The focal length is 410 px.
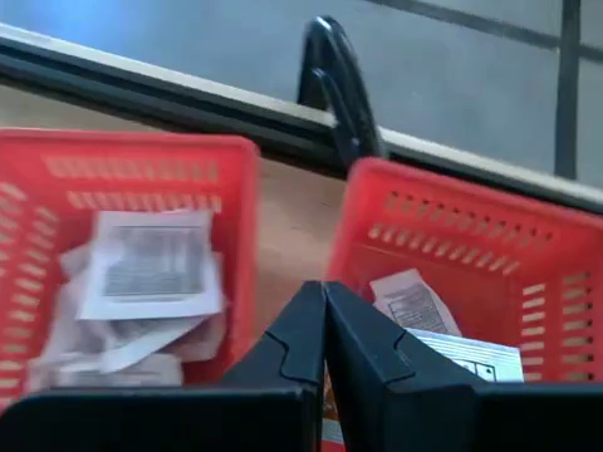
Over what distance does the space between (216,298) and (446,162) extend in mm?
153

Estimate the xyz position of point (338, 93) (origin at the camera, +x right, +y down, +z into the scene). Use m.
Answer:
(0.020, -0.073, 0.225)

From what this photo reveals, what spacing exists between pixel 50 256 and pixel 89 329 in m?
0.047

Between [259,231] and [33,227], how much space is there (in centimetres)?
10.8

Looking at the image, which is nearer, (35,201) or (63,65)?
(35,201)

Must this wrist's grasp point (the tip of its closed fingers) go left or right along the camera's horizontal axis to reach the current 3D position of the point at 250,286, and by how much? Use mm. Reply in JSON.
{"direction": "left", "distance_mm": 27}

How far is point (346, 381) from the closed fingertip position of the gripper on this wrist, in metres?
0.032

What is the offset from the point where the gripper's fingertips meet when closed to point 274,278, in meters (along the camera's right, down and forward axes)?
(-0.021, 0.008, 0.101)

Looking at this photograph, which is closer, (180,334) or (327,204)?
(180,334)

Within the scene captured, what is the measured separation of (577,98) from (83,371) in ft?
5.656

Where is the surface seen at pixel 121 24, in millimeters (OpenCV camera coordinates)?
(-470, -525, 1038)

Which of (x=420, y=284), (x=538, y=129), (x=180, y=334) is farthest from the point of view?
(x=538, y=129)

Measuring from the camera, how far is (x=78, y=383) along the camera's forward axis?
16.7cm

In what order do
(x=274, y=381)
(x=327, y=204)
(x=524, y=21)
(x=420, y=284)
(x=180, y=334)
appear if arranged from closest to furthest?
(x=274, y=381) → (x=180, y=334) → (x=420, y=284) → (x=327, y=204) → (x=524, y=21)

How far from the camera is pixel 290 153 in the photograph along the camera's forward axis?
234mm

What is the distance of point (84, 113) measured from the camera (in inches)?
9.42

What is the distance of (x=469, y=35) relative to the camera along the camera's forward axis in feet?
4.939

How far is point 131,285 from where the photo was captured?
17.3cm

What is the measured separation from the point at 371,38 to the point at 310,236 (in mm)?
1421

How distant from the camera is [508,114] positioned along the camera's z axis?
4.491 feet

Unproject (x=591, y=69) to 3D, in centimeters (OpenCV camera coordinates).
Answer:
(105.4, -56.9, 150.2)

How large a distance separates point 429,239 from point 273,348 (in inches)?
6.09

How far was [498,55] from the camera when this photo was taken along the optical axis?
4.854 feet

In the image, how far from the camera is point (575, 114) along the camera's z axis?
1404 millimetres

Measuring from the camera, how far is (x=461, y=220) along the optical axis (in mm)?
188

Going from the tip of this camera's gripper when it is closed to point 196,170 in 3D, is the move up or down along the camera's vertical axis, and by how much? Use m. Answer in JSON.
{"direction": "up", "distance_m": 0.044}

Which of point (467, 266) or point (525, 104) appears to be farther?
point (525, 104)
